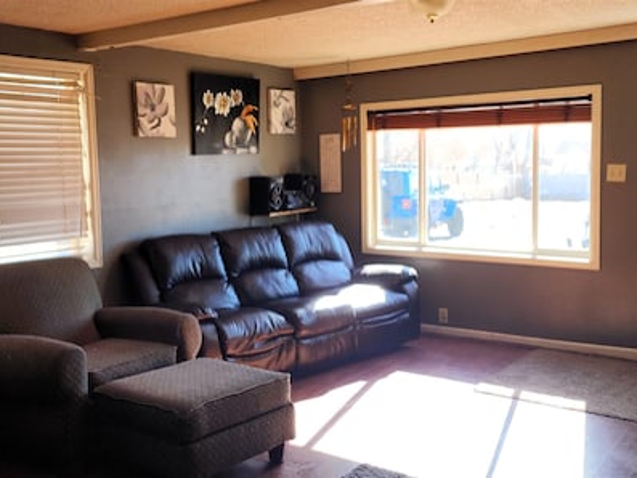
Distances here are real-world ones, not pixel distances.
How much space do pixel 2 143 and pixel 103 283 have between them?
1.04 m

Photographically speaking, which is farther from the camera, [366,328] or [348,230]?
[348,230]

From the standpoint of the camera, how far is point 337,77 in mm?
6044

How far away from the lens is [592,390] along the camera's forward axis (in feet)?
14.4

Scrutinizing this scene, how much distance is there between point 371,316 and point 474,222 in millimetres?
1245

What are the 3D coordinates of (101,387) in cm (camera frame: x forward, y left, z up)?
(321, 92, -63)

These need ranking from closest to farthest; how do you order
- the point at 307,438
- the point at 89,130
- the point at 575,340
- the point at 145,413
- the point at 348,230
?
the point at 145,413 < the point at 307,438 < the point at 89,130 < the point at 575,340 < the point at 348,230

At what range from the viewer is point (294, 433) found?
3399mm

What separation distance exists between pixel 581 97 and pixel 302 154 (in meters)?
2.19

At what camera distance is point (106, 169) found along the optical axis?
14.9 ft

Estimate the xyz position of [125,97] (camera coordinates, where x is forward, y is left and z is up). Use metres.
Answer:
(4.64, 1.18, 0.87)

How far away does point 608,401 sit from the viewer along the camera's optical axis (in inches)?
165

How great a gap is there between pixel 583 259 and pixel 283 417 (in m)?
2.77

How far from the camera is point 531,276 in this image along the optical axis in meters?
5.40

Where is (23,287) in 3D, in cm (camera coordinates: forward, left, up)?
(376, 148, -25)

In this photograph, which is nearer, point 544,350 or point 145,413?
point 145,413

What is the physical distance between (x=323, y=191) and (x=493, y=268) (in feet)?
5.01

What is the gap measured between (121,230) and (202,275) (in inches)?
22.7

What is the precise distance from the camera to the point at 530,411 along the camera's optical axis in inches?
160

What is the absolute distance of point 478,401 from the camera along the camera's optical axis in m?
4.22

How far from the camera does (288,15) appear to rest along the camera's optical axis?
3.50 metres

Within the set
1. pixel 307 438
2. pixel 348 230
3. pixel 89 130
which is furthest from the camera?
pixel 348 230
